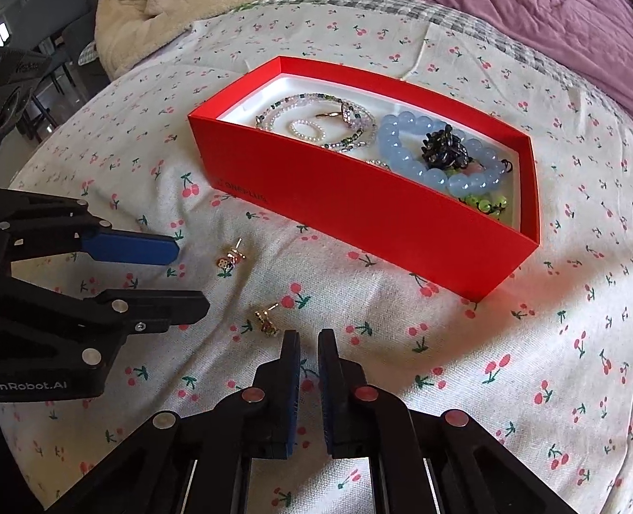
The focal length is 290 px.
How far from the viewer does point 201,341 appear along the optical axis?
13.3 centimetres

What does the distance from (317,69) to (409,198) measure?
4.99 inches

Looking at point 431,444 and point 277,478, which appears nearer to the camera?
point 431,444

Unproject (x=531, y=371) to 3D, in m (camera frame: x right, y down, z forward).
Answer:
(0.112, 0.058, 0.111)

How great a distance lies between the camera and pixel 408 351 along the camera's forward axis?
0.12 m

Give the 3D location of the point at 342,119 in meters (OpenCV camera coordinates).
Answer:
(0.016, -0.082, 0.159)

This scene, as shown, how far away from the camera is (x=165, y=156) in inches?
7.12

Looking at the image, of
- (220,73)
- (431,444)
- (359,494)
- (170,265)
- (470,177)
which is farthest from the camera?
(220,73)

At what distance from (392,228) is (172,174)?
5.77 inches

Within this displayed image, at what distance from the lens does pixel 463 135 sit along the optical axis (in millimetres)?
144

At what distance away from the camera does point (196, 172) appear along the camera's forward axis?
0.591ft

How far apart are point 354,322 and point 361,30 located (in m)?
0.35

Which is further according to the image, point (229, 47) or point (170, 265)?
point (229, 47)

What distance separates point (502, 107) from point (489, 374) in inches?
10.68

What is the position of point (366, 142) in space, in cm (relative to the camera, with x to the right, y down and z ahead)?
(2.8, -6.2, 14.7)

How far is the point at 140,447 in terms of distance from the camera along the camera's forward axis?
50mm

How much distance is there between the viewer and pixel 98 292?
14.3cm

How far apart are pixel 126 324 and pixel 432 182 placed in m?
0.14

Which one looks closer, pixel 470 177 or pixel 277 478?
pixel 277 478

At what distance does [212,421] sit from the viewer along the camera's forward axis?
0.205 ft

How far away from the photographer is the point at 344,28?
0.934 ft

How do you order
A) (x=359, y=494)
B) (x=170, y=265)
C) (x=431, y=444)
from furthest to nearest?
(x=170, y=265), (x=359, y=494), (x=431, y=444)
